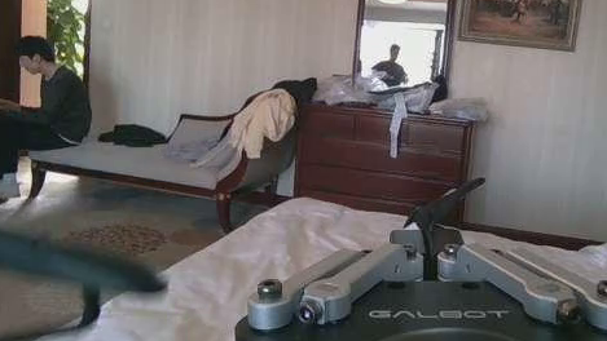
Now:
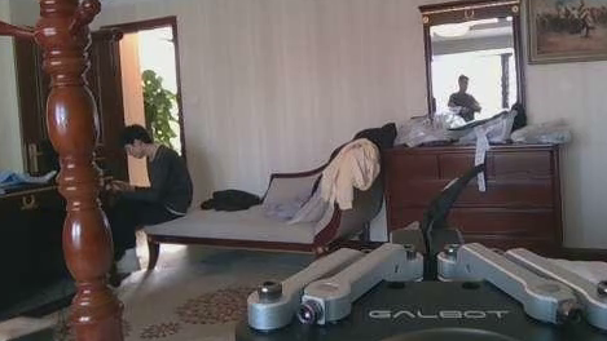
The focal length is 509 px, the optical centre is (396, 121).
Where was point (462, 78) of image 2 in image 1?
[394, 47]
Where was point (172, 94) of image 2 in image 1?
[81, 15]
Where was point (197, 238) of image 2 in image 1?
[90, 170]
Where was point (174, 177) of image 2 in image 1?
[71, 102]
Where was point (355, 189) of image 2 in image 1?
[265, 139]
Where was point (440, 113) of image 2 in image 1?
[365, 75]
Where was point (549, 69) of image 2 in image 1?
[476, 47]
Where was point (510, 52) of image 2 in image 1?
[443, 27]
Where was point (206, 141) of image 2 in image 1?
[113, 69]
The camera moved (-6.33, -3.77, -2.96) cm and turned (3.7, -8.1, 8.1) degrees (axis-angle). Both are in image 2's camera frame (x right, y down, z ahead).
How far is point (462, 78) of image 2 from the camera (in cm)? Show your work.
Same point in image 1: (394, 47)
Lens distortion: small
With the camera's turn undone = (394, 47) rotated by (-3.7, 8.1, -8.1) degrees = (458, 76)
Parallax in x = 458 - 462 = -4 px, too small to triangulate
Depth ~ 374.6 cm
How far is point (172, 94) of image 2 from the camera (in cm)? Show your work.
Same point in image 1: (81, 15)
Lens distortion: small
With the camera's turn undone = (81, 15) rotated by (-3.7, 8.1, -8.1) degrees = (167, 92)
Parallax in x = 167 - 172 = -5 px, too small to triangulate
Depth ~ 495.0 cm
